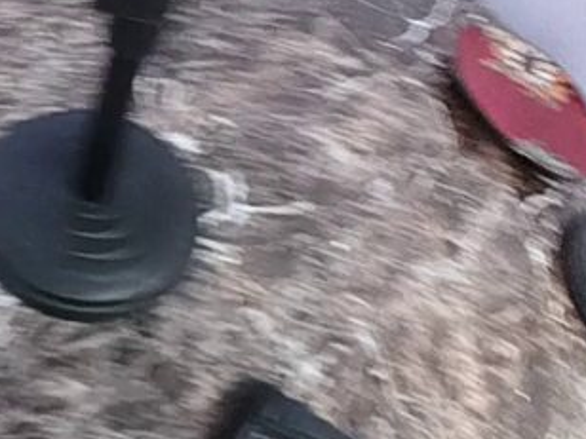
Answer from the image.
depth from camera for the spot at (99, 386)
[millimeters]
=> About 257 mm from the camera.
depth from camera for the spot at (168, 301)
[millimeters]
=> About 293 mm from the camera.
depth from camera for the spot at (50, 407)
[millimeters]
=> About 244 mm from the camera.
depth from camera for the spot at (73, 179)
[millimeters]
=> About 283 mm from the camera.
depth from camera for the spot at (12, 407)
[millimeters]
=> About 236 mm from the camera.
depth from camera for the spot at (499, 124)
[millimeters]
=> About 465 mm from the camera.
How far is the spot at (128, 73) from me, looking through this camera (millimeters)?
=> 214 mm.
